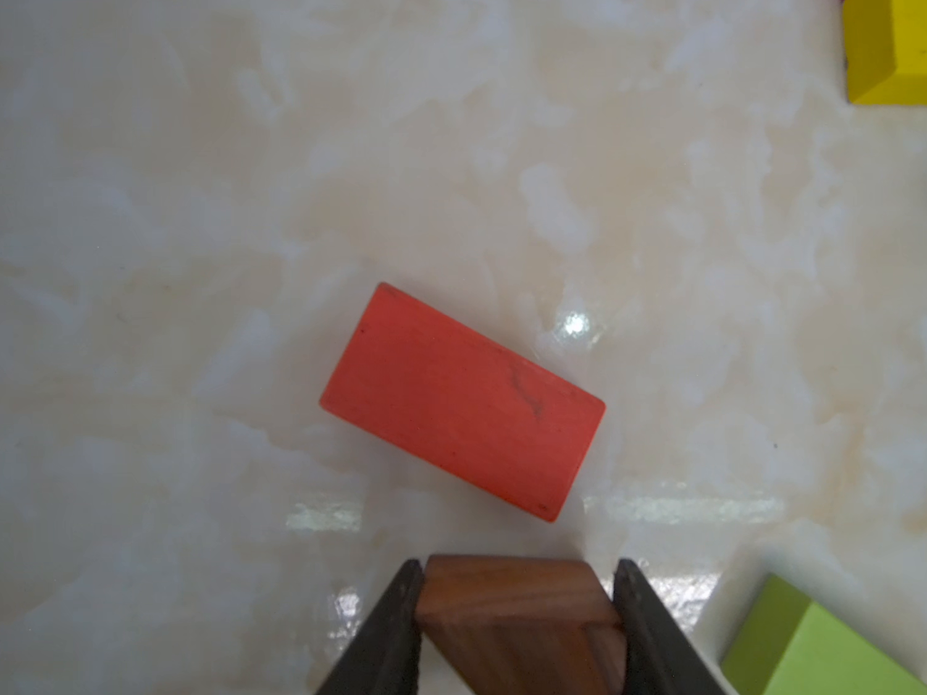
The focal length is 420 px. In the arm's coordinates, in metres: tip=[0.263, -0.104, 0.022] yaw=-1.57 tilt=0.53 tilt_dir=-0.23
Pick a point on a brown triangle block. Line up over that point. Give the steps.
Brown triangle block: at (515, 605)
Where the gripper would land: (522, 585)
Error right in the image ≈ -0.004 m
Error up in the image ≈ 0.004 m
Image right, in the arm's axes = (cos(yaw), sin(yaw)) = (cos(-1.57), sin(-1.57)) = (0.001, -1.000)
Image up, in the arm's axes = (-sin(yaw), cos(yaw)) = (1.000, 0.001)
Move = error right × image right + error up × image up = -0.004 × (0.001, -1.000) + 0.004 × (1.000, 0.001) = (0.004, 0.004) m
Target = tip + move = (0.263, -0.104) + (0.004, 0.004) = (0.267, -0.100) m
Length of the move = √(0.004² + 0.004²) = 0.006 m
Lined up before moving (within 0.02 m)? 0.006 < 0.02, so yes
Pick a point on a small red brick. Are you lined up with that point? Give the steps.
Small red brick: at (460, 400)
Where the gripper would land: (522, 585)
Error right in the image ≈ -0.015 m
Error up in the image ≈ 0.040 m
Image right, in the arm's axes = (cos(yaw), sin(yaw)) = (cos(-1.57), sin(-1.57)) = (0.001, -1.000)
Image up, in the arm's axes = (-sin(yaw), cos(yaw)) = (1.000, 0.001)
Move = error right × image right + error up × image up = -0.015 × (0.001, -1.000) + 0.040 × (1.000, 0.001) = (0.040, 0.015) m
Target = tip + move = (0.263, -0.104) + (0.040, 0.015) = (0.303, -0.089) m
Length of the move = √(0.040² + 0.015²) = 0.043 m
Lined up (within 0.02 m)? 0.043 ≥ 0.02, so no
